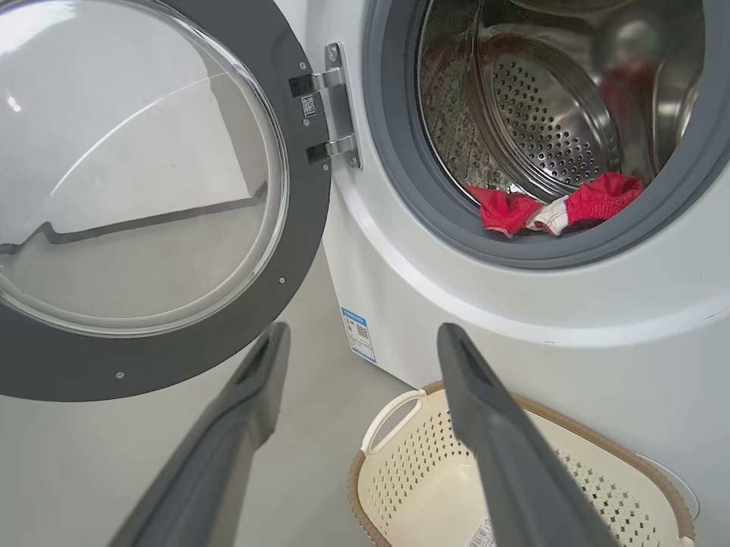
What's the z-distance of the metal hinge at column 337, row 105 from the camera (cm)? Around 47.0cm.
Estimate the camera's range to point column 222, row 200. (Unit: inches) Looks like 16.9in.
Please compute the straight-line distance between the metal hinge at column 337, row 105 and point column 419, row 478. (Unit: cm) ~50.8cm
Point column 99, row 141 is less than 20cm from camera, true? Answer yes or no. No.
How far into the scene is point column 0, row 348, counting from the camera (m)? Point column 0, row 348 sits about 0.310m away.
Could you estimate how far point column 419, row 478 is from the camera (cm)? The depth is 50.2cm.
